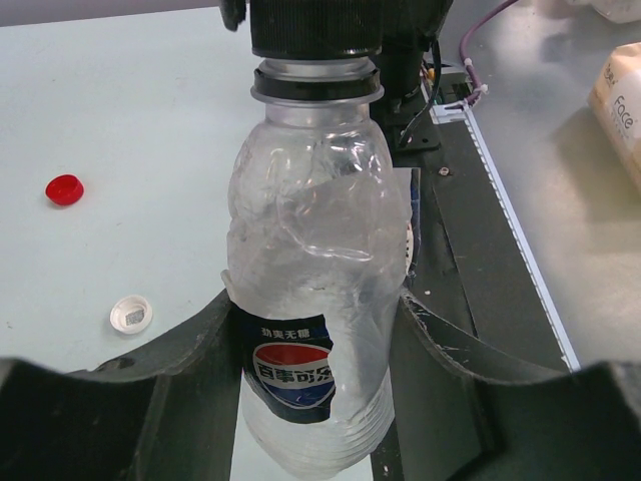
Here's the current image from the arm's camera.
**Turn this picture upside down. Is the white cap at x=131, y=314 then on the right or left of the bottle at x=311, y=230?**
right

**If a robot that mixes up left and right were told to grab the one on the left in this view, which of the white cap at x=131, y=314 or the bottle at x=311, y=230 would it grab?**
the bottle

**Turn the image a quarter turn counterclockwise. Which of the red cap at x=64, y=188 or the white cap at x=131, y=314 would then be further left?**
the red cap

